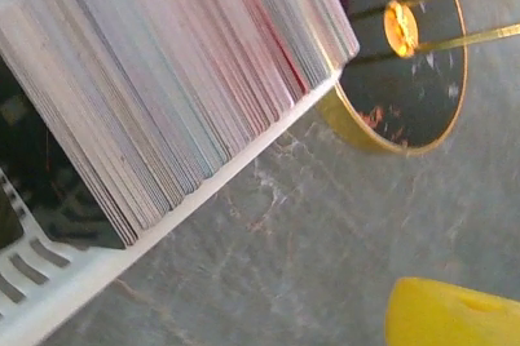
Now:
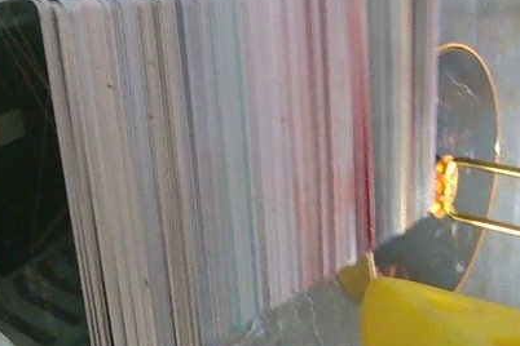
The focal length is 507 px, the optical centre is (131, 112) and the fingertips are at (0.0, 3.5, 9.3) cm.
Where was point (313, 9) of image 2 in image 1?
out of view
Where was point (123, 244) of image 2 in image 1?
[95, 138]
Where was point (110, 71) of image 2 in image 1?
[39, 38]
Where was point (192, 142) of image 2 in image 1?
[115, 60]
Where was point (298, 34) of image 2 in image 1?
out of view
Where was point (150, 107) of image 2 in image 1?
[76, 49]
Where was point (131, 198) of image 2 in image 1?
[87, 108]
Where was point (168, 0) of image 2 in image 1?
out of view
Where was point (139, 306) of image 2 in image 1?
[122, 172]
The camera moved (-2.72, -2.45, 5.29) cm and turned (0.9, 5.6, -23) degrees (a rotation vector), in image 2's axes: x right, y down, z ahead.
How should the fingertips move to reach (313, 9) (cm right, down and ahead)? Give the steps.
Match in image 1: out of view, so can't triangulate
Depth by eye ≈ 13.0 cm
Right of the camera = (x - centre x) * depth / focal length = (313 - 131) * 13.0 / 507 = 4.7 cm
Down from the camera = (y - centre y) * depth / focal length = (9 - 112) * 13.0 / 507 = -2.6 cm
From the fingertips = (right, down, depth) - fingertips = (4.7, -2.6, 13.0) - (0.0, 3.5, 9.3) = (4.7, -6.1, 3.7) cm
Between the fingers? no
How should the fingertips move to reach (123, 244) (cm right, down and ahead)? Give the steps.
Match in image 1: (95, 138)
Lens distortion: small
With the camera's turn undone = (95, 138) rotated by (-0.9, -5.6, 23) degrees = (37, 120)
Shift in y = 120 - 244 = -124 px
Pixels from centre = 120 - 112 = 8 px
Depth = (focal length * move down - pixels from centre * move ahead) / shift = (507 * (-2.45) - 8 * 5.29) / (-124) = (-1242.15 - 42.32) / (-124) = -1284.47 / (-124) = 10.4 cm
Right of the camera = (x - centre x) * depth / focal length = (123 - 131) * 10.4 / 507 = -0.2 cm
Down from the camera = (y - centre y) * depth / focal length = (244 - 112) * 10.4 / 507 = 2.7 cm
From the fingertips = (right, down, depth) - fingertips = (-0.2, 2.7, 10.4) - (0.0, 3.5, 9.3) = (-0.2, -0.8, 1.1) cm
Between the fingers? maybe
